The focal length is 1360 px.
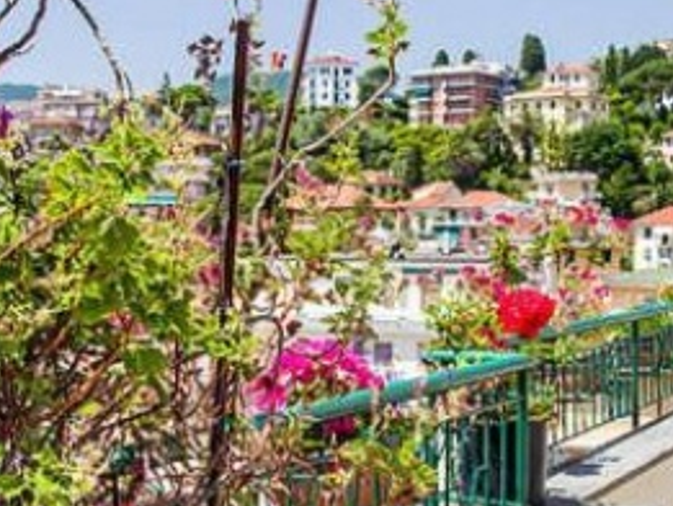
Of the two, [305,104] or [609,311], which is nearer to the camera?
[305,104]

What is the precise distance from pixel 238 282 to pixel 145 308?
22.6 inches

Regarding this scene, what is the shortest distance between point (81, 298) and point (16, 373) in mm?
178

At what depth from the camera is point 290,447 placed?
7.07ft

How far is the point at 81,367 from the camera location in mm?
1778

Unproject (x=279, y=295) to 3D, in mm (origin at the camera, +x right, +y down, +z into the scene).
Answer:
(-91, 69, 2196)

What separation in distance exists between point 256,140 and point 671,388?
457 cm

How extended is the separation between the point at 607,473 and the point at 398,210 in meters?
2.51

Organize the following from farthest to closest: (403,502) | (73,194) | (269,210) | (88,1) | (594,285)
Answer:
(594,285), (403,502), (269,210), (88,1), (73,194)

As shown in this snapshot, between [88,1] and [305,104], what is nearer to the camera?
[88,1]

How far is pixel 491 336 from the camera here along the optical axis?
417 centimetres

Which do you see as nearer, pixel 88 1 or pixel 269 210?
pixel 88 1

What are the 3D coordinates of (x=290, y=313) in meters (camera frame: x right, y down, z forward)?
(-0.07, 0.10, 2.18)

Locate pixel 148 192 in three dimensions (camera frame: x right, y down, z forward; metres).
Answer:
(-0.22, -0.07, 1.59)

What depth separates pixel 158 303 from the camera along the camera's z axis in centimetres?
162

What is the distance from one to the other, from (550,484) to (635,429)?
1.36m

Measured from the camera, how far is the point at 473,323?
4154mm

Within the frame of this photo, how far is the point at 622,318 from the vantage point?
545 cm

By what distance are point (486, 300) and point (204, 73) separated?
2202mm

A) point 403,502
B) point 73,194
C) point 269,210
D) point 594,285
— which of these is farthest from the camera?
point 594,285

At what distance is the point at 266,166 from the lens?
2.35 metres

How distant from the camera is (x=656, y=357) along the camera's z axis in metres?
6.07

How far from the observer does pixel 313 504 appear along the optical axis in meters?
2.54
